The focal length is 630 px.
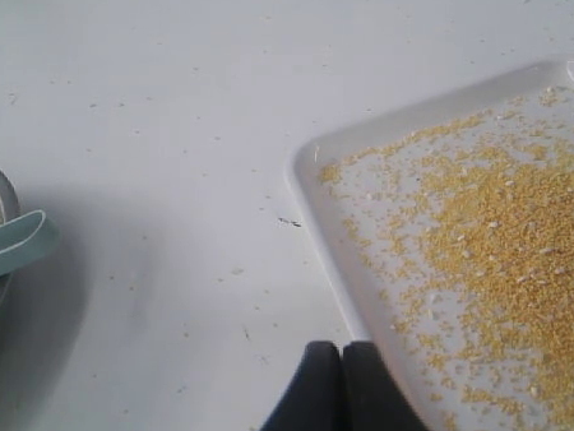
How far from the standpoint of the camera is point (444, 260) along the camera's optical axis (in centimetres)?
28.7

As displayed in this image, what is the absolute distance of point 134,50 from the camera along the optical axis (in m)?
0.492

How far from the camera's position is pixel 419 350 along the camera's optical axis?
258 mm

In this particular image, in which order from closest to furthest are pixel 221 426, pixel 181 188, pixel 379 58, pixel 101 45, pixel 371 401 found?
1. pixel 371 401
2. pixel 221 426
3. pixel 181 188
4. pixel 379 58
5. pixel 101 45

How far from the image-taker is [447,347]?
0.256 meters

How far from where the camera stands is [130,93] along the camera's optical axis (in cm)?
44.8

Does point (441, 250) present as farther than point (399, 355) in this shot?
Yes

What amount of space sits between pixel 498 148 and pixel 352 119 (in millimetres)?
91

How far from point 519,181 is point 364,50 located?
0.168m

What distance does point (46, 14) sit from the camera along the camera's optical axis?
565 millimetres

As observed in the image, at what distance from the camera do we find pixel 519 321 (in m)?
0.255

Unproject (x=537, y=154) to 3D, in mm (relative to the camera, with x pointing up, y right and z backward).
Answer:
(32, 132, -323)

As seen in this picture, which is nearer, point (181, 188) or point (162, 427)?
point (162, 427)

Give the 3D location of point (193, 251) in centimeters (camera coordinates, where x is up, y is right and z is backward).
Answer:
(-1.9, -4.8, -32.7)

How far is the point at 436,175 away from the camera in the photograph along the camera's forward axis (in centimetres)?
32.8

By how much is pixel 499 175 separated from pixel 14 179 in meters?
0.288

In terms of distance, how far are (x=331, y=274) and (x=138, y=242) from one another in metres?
0.110

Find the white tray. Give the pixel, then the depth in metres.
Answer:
(322,216), 0.325 metres
